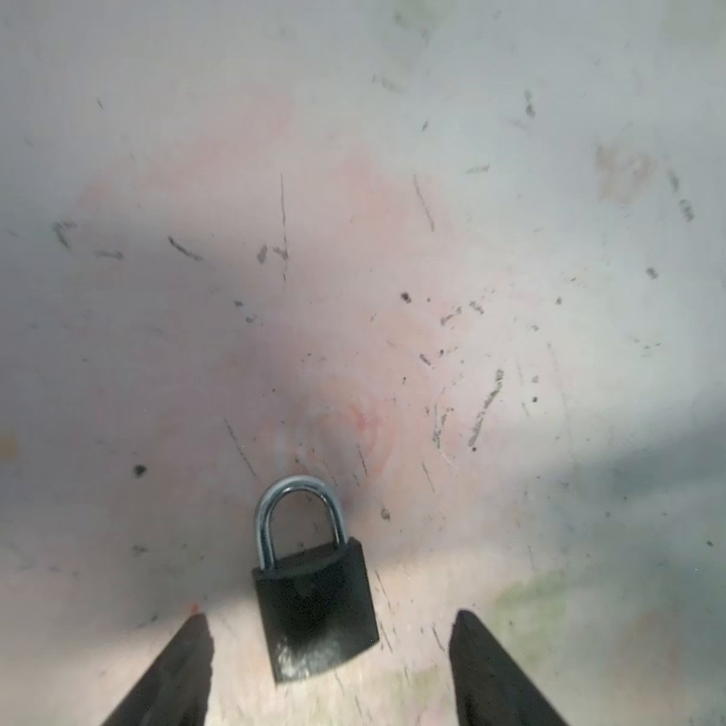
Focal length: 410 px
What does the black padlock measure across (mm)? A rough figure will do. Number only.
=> 31
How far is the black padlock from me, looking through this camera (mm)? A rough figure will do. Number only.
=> 111
